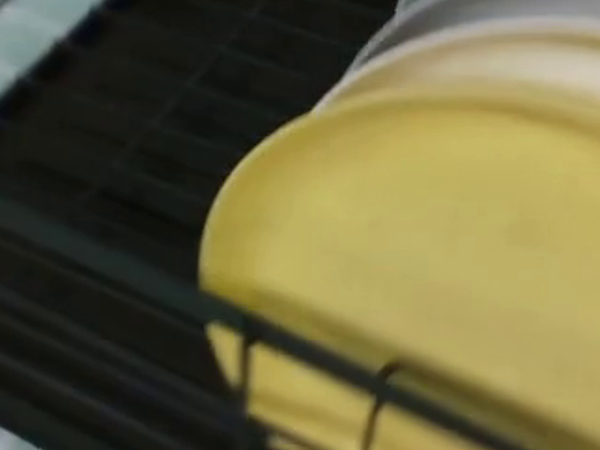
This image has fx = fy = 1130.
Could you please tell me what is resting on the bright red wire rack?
The rack is dark, not red.
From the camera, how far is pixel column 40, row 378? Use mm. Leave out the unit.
422
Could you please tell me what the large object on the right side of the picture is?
It appears to be a yellow plate.
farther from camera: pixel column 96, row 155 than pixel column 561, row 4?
yes
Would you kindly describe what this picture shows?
A slightly blurry close-up shows a yellow plate and other paler dishes standing upright in a dark wire rack.
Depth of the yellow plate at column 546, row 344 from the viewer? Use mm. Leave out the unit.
309
